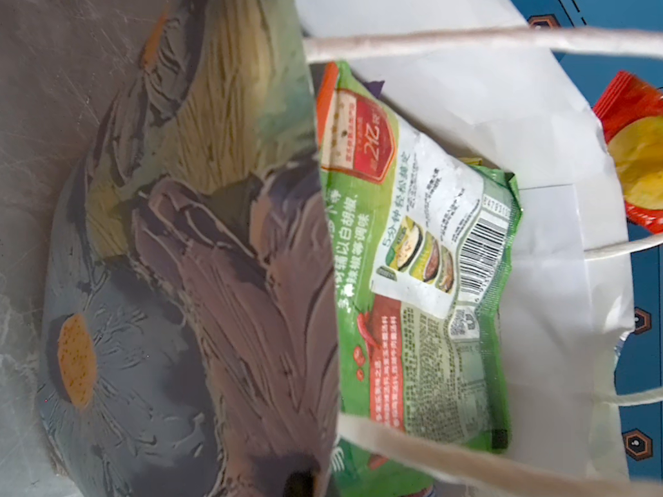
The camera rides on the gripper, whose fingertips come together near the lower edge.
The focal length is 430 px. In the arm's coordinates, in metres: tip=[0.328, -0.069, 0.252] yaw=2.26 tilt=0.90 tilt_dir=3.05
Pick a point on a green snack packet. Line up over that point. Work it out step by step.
Green snack packet: pixel (419, 272)
Where the gripper would land: (64, 374)
Gap right in the picture ≈ 0.070 m
Gap up in the picture ≈ 0.050 m
Picture right, in the arm's axes = (cos(yaw), sin(yaw)) = (cos(2.26), sin(2.26)) = (-0.636, 0.772)
Picture up, in the arm's axes = (-sin(yaw), cos(yaw)) = (-0.772, -0.636)
Move = gap right × picture right + gap up × picture up = 0.070 × (-0.636, 0.772) + 0.050 × (-0.772, -0.636) = (-0.083, 0.022) m
New position = tip + move = (0.328, -0.069) + (-0.083, 0.022) = (0.245, -0.047) m
Distance to move = √((-0.083)² + 0.022²) = 0.086 m
Lined up already (within 0.02 m)? 0.086 ≥ 0.02, so no
